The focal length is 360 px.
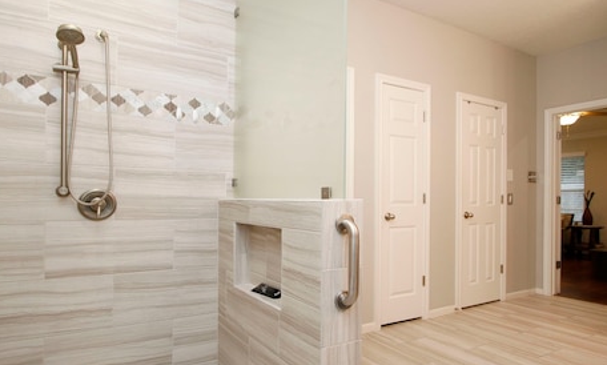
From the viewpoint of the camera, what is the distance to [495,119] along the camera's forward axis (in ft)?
12.9

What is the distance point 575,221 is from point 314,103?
28.2 ft

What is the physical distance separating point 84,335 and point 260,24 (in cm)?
192

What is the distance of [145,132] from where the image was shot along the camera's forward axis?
2.05m

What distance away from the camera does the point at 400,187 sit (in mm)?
3157

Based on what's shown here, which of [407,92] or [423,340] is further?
[407,92]

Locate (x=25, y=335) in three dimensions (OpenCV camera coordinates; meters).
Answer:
(-1.36, 0.75, 1.71)

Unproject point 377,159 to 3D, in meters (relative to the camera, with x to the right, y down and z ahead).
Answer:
(0.60, -0.18, 3.02)

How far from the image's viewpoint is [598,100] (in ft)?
12.5

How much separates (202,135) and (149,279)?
2.96ft

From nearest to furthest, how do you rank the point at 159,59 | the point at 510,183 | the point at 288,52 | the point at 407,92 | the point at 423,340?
1. the point at 288,52
2. the point at 159,59
3. the point at 423,340
4. the point at 407,92
5. the point at 510,183

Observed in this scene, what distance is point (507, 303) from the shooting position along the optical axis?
150 inches

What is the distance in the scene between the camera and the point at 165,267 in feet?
6.80

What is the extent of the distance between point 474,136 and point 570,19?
1.28 metres

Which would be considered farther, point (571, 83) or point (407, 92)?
point (571, 83)

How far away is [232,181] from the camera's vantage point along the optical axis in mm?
2311

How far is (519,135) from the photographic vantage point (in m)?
4.15

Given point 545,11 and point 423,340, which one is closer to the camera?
point 423,340

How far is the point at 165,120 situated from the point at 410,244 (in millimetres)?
2242

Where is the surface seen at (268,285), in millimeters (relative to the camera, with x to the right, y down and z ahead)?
(-185, 536, 1854)

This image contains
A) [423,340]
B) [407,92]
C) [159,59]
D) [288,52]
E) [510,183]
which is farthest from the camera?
[510,183]

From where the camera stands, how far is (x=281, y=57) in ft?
6.06

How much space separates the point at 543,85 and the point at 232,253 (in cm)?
416
